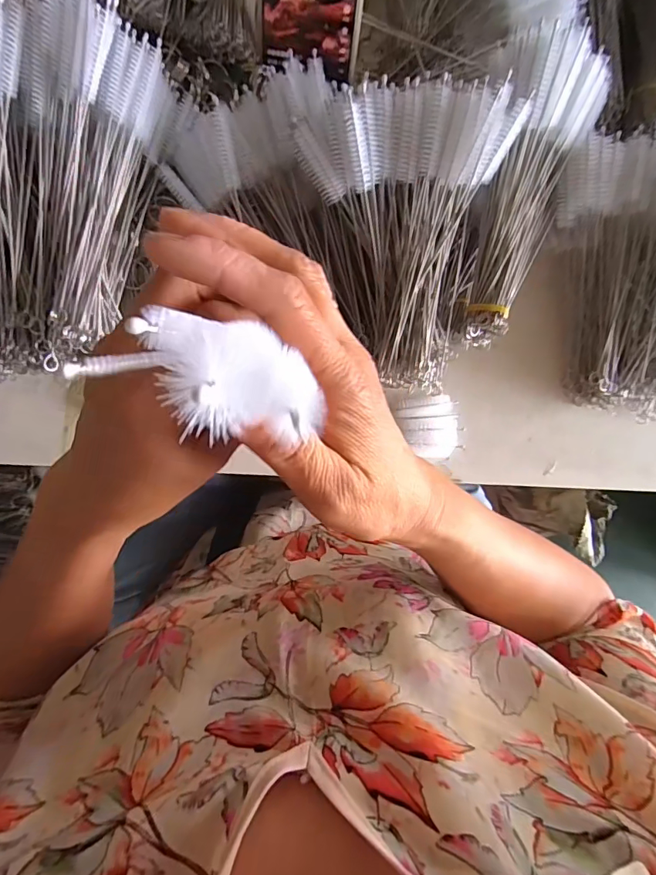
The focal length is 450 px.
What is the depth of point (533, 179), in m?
0.319
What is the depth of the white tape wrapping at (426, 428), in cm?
40.5
